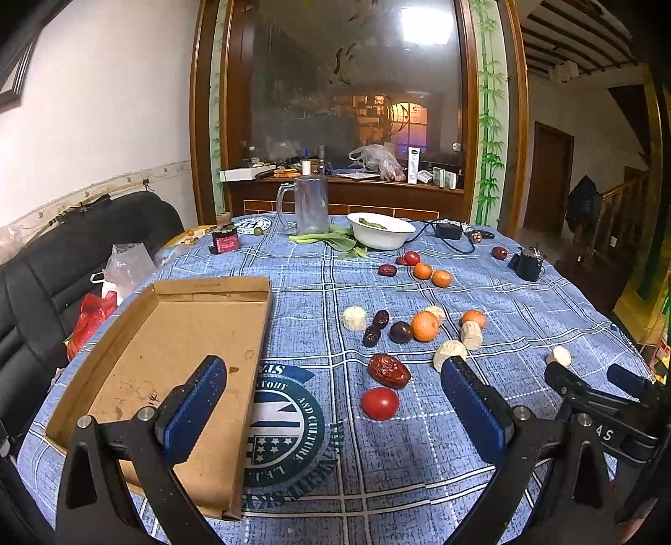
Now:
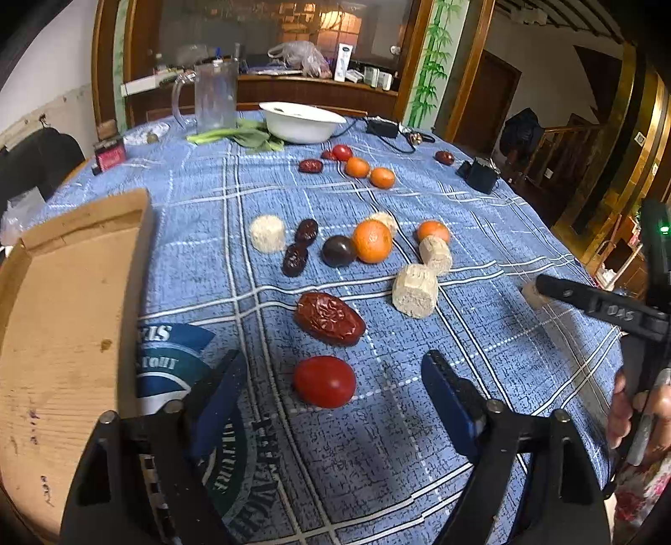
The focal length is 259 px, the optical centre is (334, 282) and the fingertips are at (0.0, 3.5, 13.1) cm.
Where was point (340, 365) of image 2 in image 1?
[390, 393]
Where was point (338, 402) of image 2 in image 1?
[385, 415]
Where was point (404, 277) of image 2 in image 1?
[441, 348]
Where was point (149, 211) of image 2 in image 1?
[270, 293]
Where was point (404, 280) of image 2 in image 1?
[441, 350]
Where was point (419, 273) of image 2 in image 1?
[451, 345]
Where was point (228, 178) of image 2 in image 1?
[326, 276]
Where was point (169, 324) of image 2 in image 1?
[283, 365]
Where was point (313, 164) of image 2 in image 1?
[389, 269]
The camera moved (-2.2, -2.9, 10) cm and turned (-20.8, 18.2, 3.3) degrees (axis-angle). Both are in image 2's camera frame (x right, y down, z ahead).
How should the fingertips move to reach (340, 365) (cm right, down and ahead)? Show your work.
Match in image 1: (390, 393)
Lens distortion: too large to triangulate
Depth by eye ~ 12.8 cm
Right of the camera ~ 0.3 cm
Down from the camera ~ 4.3 cm
From the fingertips = (right, down, depth) - fingertips = (0.3, 4.3, 12.8) - (0.0, 3.5, 13.1) = (0.3, 0.8, -0.3) cm
Between the fingers? yes
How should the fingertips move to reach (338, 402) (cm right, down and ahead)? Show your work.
Match in image 1: (385, 415)
Lens distortion: too large to triangulate
Depth by eye ~ 12.1 cm
Right of the camera ~ 0.2 cm
Down from the camera ~ 6.1 cm
From the fingertips = (right, down, depth) - fingertips = (0.2, 6.1, 12.1) - (0.0, 3.5, 13.1) = (0.2, 2.6, -1.0) cm
Between the fingers? no
